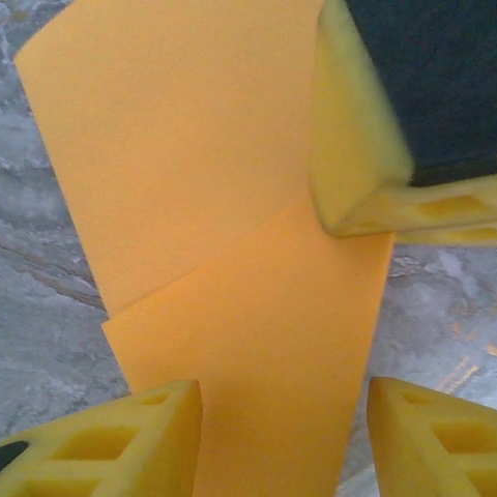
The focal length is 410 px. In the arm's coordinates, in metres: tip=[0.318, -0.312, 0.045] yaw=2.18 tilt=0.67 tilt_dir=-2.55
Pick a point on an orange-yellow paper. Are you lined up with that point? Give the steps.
Orange-yellow paper: at (270, 323)
Spot straight below the gripper: (283, 400)
Error right in the image ~ -0.003 m
Error up in the image ~ 0.018 m
Image right, in the arm's axes = (cos(yaw), sin(yaw)) = (cos(2.18), sin(2.18)) = (-0.572, 0.820)
Image up, in the arm's axes = (-sin(yaw), cos(yaw)) = (-0.820, -0.572)
Move = error right * image right + error up * image up = -0.003 * (-0.572, 0.820) + 0.018 * (-0.820, -0.572) = (-0.013, -0.013) m
Target = tip + move = (0.318, -0.312) + (-0.013, -0.013) = (0.305, -0.325) m
Length of the move = sqrt((-0.013)**2 + (-0.013)**2) = 0.018 m
Lined up (within 0.02 m)? 0.018 < 0.02, so yes
